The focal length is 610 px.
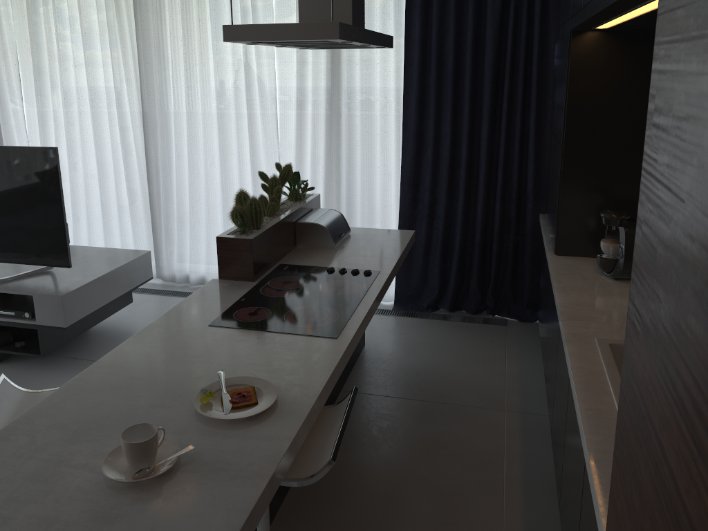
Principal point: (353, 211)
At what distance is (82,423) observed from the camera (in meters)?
1.67

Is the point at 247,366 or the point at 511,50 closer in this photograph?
the point at 247,366

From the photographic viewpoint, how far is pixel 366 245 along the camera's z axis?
131 inches

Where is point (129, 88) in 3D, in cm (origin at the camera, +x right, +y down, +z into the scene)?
(-172, -94, 468)

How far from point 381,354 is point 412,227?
99 centimetres

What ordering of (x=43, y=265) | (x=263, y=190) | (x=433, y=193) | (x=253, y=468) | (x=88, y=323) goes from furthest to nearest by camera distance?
1. (x=433, y=193)
2. (x=88, y=323)
3. (x=43, y=265)
4. (x=263, y=190)
5. (x=253, y=468)

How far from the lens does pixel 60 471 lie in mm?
1470

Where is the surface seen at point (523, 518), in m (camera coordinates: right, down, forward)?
(0.65, 1.19, 2.36)

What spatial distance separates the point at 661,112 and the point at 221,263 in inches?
97.1

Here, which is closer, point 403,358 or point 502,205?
point 403,358

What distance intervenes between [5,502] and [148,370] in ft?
2.04

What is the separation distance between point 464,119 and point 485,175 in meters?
0.39

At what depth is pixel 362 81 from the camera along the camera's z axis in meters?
4.18

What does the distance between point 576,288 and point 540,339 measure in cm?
137

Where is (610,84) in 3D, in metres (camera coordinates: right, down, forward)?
(1.21, -0.60, 2.89)

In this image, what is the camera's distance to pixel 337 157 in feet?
14.4

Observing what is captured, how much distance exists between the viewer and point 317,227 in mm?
3243

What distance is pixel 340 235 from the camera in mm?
3373

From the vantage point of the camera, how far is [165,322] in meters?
2.34

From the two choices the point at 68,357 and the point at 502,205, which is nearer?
the point at 68,357

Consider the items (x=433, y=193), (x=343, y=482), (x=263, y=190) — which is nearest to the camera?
(x=343, y=482)

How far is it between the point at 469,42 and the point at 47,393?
3068mm

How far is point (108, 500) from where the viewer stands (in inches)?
53.9
